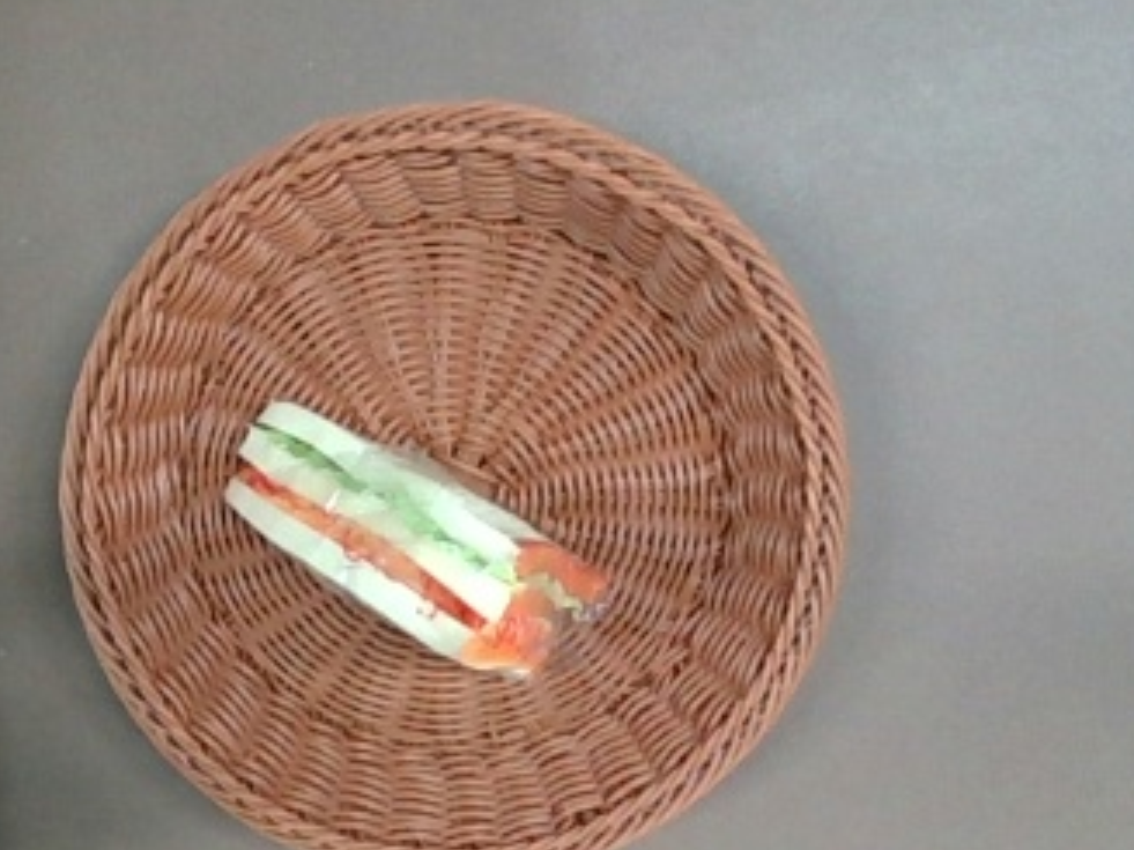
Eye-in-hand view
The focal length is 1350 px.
Prompt: Set the gripper width for the sandwich located at <407, 536>: how wide is it, in inches? Reply in plain English.
Response: roughly 2.1 inches

Prompt: Can you tell how far the round reddish-brown wicker basket located at <684, 751> is from the camera, in inches? Reply in plain English.
Response: The round reddish-brown wicker basket located at <684, 751> sits about 20.9 inches away.

Prompt: What's the range from the camera to the sandwich located at <407, 536>, in inches? Reply in plain English.
Response: It's 18.2 inches away.

